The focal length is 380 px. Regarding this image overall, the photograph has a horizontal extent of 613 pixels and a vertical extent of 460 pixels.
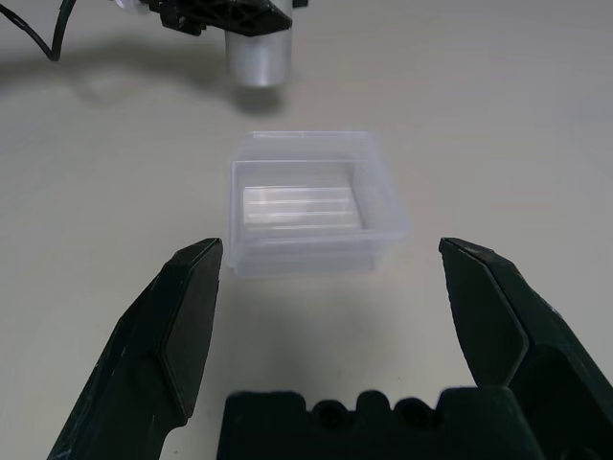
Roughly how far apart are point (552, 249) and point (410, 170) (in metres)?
0.124

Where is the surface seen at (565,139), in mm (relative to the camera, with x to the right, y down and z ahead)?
(272, -93, 380)

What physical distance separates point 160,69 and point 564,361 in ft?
1.493

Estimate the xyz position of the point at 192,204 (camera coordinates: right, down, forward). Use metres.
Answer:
(-0.080, -0.019, 0.283)

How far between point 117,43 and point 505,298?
20.41 inches

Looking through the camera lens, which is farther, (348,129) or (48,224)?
(348,129)

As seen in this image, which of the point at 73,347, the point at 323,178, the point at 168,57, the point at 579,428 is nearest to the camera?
the point at 579,428

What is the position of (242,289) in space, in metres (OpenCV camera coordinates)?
(-0.036, 0.037, 0.237)

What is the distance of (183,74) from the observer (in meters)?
0.417

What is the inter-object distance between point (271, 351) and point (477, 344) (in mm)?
136

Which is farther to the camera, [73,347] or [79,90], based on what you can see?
[79,90]

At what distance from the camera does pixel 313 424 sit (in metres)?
0.059

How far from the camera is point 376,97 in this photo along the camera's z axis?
410 millimetres

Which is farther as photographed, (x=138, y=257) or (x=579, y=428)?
(x=138, y=257)

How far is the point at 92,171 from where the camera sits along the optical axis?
299mm

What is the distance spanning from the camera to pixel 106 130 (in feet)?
1.107

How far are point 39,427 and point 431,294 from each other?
224mm

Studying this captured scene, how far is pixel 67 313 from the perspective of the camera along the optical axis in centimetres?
21.5

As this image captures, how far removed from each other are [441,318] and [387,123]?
8.55 inches

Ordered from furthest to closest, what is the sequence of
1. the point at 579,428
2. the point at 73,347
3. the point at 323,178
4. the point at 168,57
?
the point at 168,57 → the point at 323,178 → the point at 73,347 → the point at 579,428

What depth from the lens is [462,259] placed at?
10.7 cm

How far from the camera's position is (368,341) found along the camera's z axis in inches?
8.62

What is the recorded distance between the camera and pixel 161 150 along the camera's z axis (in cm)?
32.4
